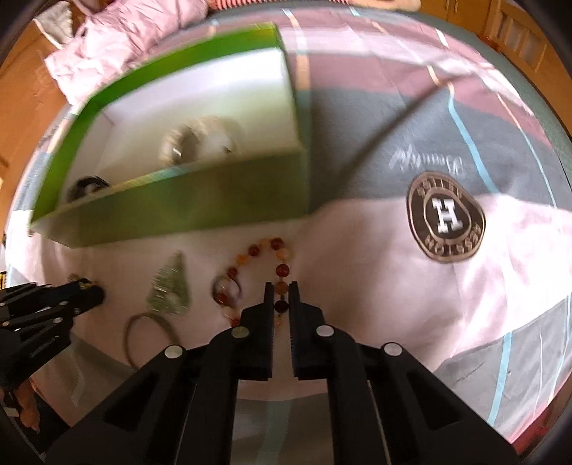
Give me the range from the camera to point 440,287. [cm]

12.3 cm

If I'm looking through this camera, how far away is point 324,326? [cm]

7.9 cm

Tell me whether point 188,359 is closer to the camera than point 312,309. Answer yes or no.

yes

Am I right that point 382,77 is closer to the camera than point 277,44, or not? Answer yes or no.

no

What distance separates point 407,337 from the camera? [cm]

11.7 cm

So how far is point 440,287 from point 407,337? [cm]

4.3 cm

